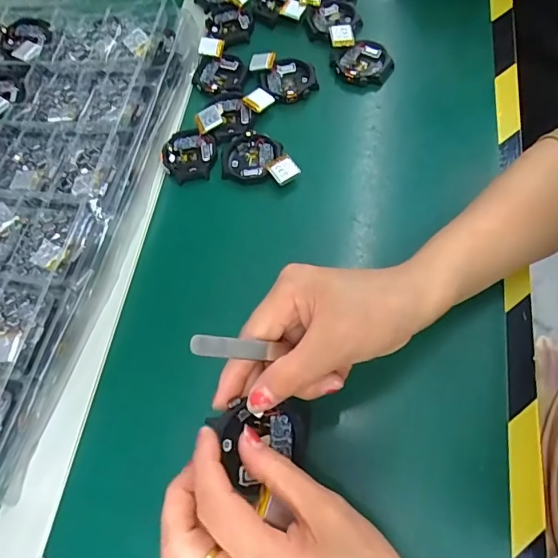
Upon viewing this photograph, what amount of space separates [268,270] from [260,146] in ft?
0.375

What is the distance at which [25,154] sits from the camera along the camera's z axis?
389 mm

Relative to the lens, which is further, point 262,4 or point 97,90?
point 262,4

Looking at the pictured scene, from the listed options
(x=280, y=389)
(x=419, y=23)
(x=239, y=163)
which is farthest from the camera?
(x=419, y=23)

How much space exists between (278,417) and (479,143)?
312 mm

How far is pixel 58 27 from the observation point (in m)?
0.441

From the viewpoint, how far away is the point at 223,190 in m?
0.389

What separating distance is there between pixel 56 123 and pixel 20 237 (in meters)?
0.116

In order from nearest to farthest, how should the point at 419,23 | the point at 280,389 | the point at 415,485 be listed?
the point at 280,389, the point at 415,485, the point at 419,23

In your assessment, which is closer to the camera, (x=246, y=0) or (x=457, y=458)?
(x=457, y=458)

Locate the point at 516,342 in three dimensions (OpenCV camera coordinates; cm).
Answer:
(16.4, 4.4, 30.9)

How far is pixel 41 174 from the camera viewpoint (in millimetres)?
376

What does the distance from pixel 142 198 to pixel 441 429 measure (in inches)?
11.79

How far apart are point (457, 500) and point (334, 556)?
13.0 cm

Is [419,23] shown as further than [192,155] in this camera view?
Yes

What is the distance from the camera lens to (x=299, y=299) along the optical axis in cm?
23.3

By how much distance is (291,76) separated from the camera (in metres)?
0.426

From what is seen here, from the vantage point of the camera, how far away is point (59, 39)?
1.444 ft

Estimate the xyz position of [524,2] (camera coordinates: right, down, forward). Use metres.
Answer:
(0.279, -0.314, 0.509)

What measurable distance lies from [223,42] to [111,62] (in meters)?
0.109

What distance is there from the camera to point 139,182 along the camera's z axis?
0.394 meters

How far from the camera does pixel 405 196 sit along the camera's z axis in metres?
0.371

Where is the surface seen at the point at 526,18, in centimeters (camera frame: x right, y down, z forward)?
(29.4, -30.9, 53.2)
